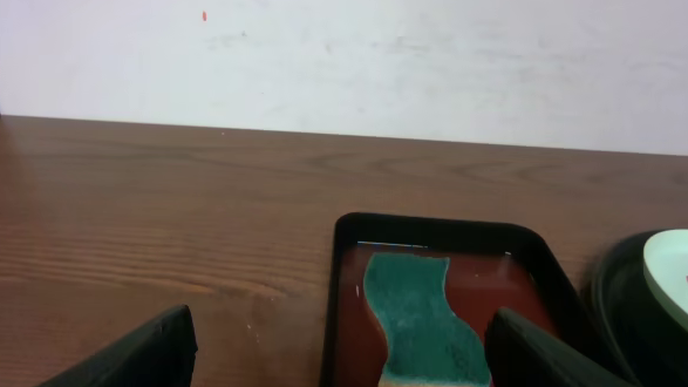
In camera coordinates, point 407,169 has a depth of 21 inches.
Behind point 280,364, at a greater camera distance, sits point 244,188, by 8 inches.
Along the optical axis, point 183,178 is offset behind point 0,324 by 8 inches.
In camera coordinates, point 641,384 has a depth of 10 inches.
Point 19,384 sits 10 inches from the camera.
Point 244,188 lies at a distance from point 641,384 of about 16 inches.
